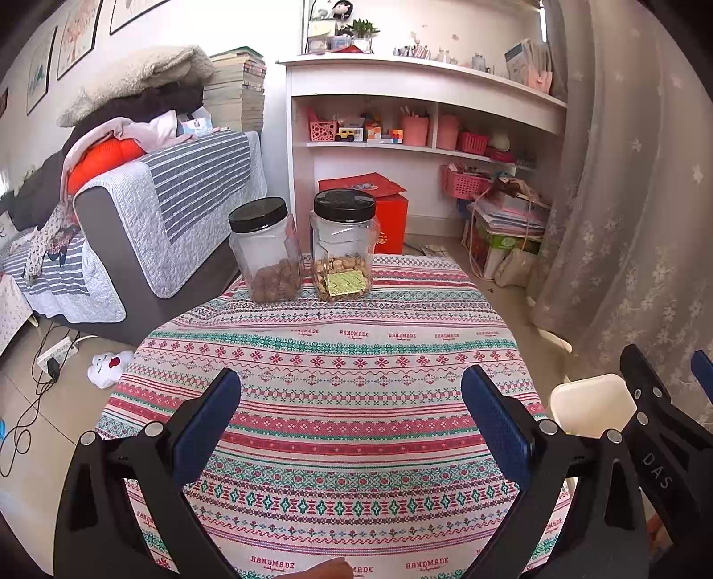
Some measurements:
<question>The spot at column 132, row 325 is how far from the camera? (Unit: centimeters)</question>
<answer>It's about 56.3 cm away.</answer>
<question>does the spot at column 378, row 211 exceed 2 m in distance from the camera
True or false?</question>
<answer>False</answer>
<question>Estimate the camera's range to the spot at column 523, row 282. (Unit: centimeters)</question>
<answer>It's roughly 91.2 cm from the lens.</answer>
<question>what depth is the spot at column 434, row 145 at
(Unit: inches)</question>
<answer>35.6 in from the camera.</answer>
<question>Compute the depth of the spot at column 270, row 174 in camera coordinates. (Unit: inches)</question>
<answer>It's about 43.9 in away.</answer>
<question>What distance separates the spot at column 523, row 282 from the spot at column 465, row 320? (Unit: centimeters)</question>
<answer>It's about 68.6 cm.</answer>
